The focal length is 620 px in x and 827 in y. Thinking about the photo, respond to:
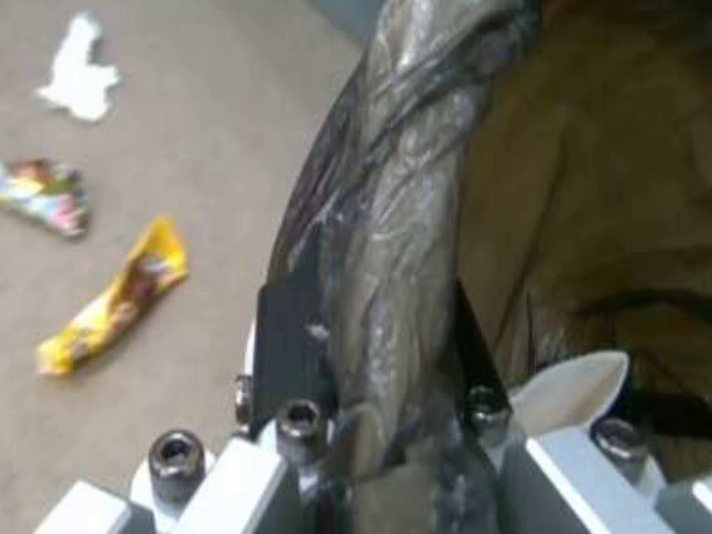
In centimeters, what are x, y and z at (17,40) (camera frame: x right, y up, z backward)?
(-59.7, 30.1, -102.8)

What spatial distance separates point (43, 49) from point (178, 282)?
0.527 metres

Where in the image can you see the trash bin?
(445, 61)

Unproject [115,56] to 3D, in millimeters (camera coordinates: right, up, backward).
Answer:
(-407, 269, -1011)

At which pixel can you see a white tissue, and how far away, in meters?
[77,71], 0.937 meters

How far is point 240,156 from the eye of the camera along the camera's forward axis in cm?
86.9

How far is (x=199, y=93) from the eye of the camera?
95.6cm

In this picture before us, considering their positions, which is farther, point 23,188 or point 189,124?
point 189,124

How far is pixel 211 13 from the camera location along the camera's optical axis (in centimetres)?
109.7

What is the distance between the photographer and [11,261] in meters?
0.733

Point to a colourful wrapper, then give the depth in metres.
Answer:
[30, 185], 0.779 metres

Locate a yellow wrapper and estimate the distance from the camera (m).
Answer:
(116, 300), 0.670 m

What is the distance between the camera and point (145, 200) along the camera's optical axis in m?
0.807

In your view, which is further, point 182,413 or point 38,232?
point 38,232

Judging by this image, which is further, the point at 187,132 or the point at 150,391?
the point at 187,132

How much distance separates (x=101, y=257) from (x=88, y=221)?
63mm

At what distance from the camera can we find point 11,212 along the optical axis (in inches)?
30.83

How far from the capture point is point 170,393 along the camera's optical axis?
63.9 centimetres

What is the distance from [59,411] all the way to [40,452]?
0.129ft

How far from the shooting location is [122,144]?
2.876 ft

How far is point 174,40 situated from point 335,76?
0.291 m
